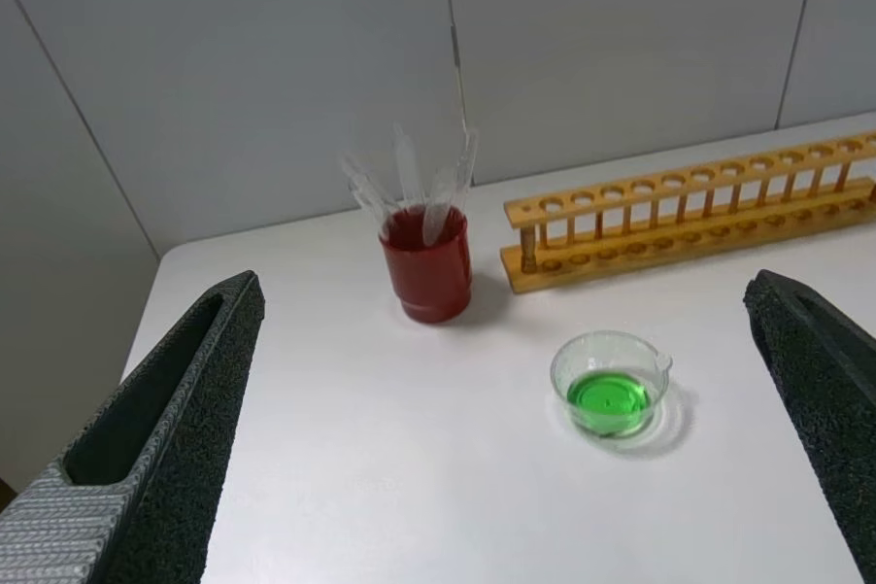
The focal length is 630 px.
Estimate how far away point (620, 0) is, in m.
0.658
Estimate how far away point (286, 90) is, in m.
0.677
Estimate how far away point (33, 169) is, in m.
0.699
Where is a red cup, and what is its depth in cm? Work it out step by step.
Pixel: (429, 268)
Endpoints: (388, 268), (469, 261)
Apparent size = √((469 − 388)² + (268 − 261)²) = 81 px
Actual size ≈ 7.6 cm
Distance = focal length × actual size ÷ apparent size = 630 × 7.6 ÷ 81 = 59.1 cm
